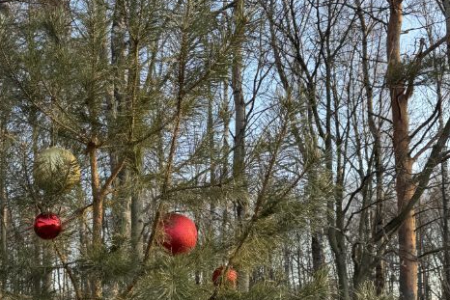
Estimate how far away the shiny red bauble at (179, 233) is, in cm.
271.9
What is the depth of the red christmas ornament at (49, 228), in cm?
254.9
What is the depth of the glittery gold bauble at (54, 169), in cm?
260.7
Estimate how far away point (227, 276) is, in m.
2.77
